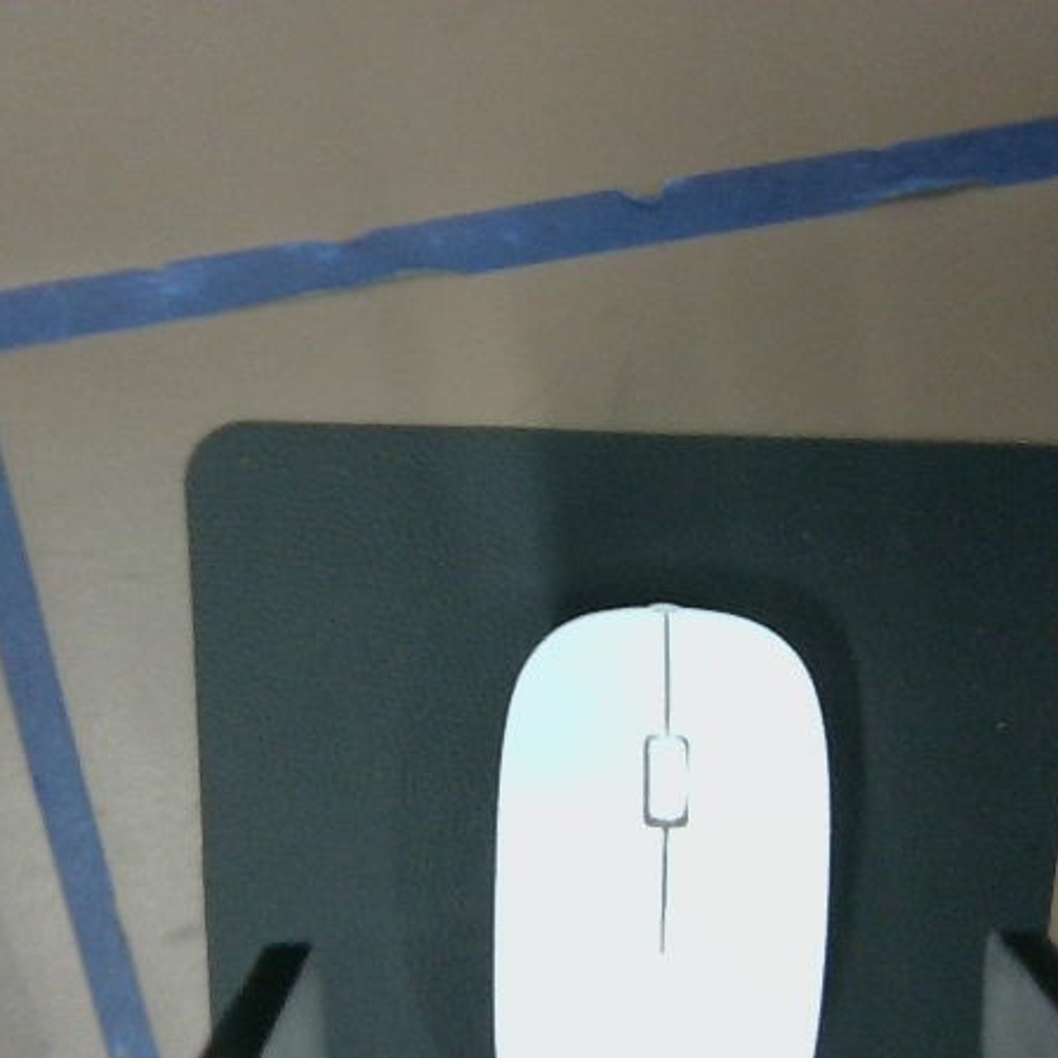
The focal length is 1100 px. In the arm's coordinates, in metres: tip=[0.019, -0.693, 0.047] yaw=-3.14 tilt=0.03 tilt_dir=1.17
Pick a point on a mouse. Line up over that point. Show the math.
Mouse: at (663, 847)
Spot straight below the gripper: (634, 865)
Gap right in the image ≈ 0.005 m
Gap up in the image ≈ 0.003 m
Image right, in the arm's axes = (cos(yaw), sin(yaw)) = (cos(-3.14), sin(-3.14)) = (-1.000, -0.002)
Image up, in the arm's axes = (-sin(yaw), cos(yaw)) = (0.002, -1.000)
Move = gap right * image right + gap up * image up = 0.005 * (-1.000, -0.002) + 0.003 * (0.002, -1.000) = (-0.005, -0.003) m
Target = tip + move = (0.019, -0.693) + (-0.005, -0.003) = (0.014, -0.696) m
Length of the move = sqrt((-0.005)^2 + (-0.003)^2) = 0.006 m
Already lined up (within 0.02 m)? 0.006 < 0.02, so yes
